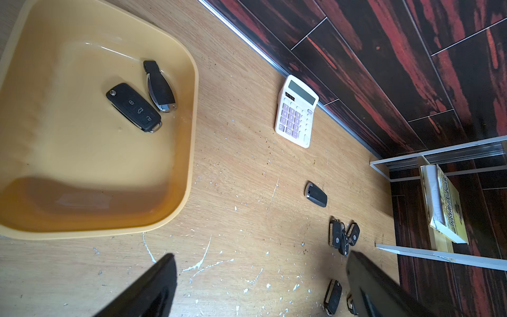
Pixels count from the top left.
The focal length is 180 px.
Query: Would rotating the camera to the right push the black key fob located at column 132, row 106 further from the centre of view?
Result: yes
Query: To get the white calculator sharp after focusing on the black key fob, would the focus have to move farther out?
Result: yes
Query: If the black key fob were nudged toward the picture's centre line, which way would it travel, left or right?
Result: right
Query: Going to the white calculator after the chrome-edged car key located at column 161, row 93, would the gripper head left or right?
Result: right
Query: If you rotated the image a full 360 degrees, which side of the white calculator would the chrome-edged car key located at column 161, row 93 be on, left or right?
Result: left
